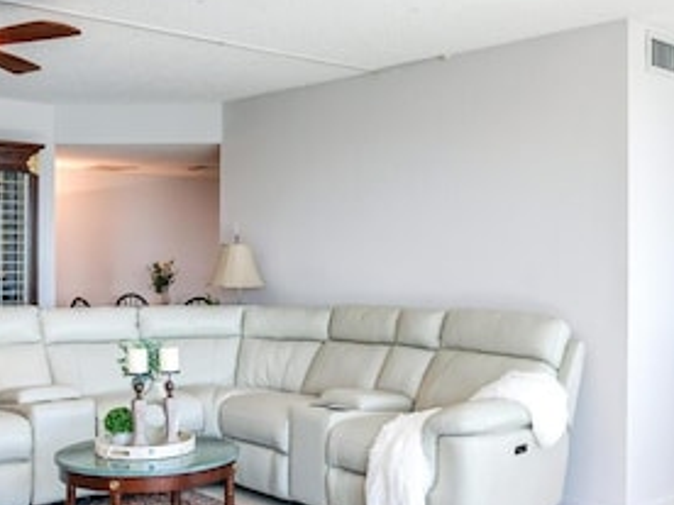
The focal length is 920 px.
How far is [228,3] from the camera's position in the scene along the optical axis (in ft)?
14.2

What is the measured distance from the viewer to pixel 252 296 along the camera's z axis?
22.7 ft

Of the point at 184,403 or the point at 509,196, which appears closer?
the point at 184,403

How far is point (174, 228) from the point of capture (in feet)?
32.4

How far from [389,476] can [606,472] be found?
4.06 feet

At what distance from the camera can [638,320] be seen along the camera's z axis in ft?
14.5

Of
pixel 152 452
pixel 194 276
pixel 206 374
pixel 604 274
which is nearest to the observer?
pixel 152 452

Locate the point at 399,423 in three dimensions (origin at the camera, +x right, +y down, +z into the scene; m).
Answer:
(0.28, 0.75, 4.06)

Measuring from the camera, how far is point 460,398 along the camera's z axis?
4569 mm

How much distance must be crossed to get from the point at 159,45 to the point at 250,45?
497 millimetres

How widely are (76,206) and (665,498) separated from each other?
802cm

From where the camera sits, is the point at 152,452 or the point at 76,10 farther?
the point at 76,10

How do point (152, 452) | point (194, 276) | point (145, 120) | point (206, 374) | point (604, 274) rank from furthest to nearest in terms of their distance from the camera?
point (194, 276)
point (145, 120)
point (206, 374)
point (604, 274)
point (152, 452)

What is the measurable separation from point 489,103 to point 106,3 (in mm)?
2061

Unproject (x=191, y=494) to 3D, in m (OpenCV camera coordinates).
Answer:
(-0.79, 1.32, 5.09)

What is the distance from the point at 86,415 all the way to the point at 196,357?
1.11 metres

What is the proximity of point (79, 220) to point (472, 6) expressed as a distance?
7.55 meters

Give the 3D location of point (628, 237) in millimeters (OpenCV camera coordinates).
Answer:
(1406, -70, 4376)

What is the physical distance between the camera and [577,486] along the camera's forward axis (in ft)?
15.0

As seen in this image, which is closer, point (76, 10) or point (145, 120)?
point (76, 10)

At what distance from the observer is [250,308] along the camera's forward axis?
6.22 metres

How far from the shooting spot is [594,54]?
4528 millimetres

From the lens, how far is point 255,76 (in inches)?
239
